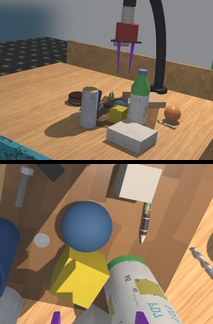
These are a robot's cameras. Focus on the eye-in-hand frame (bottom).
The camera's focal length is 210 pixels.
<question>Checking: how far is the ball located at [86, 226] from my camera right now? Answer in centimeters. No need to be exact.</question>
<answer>~20 cm.</answer>
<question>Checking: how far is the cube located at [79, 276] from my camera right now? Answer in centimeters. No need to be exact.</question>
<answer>~23 cm.</answer>
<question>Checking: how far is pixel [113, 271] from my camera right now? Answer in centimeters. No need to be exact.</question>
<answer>~26 cm.</answer>
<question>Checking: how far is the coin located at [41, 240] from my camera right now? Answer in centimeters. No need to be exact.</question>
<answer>~26 cm.</answer>
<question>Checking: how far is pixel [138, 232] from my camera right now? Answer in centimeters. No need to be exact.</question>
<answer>~27 cm.</answer>
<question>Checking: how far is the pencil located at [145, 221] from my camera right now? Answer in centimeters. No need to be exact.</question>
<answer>~26 cm.</answer>
